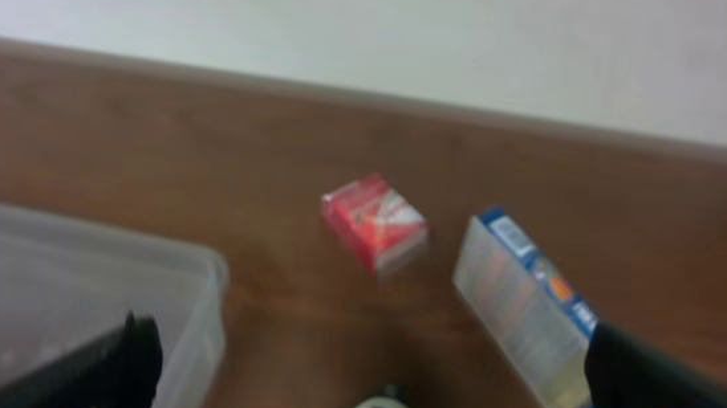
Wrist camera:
Is the blue-white box near (x=533, y=313)'s pixel x-coordinate less than half the image width? no
Which vertical rule-of-thirds line is the blue-white box near (x=533, y=313) nearer to: right or left? right
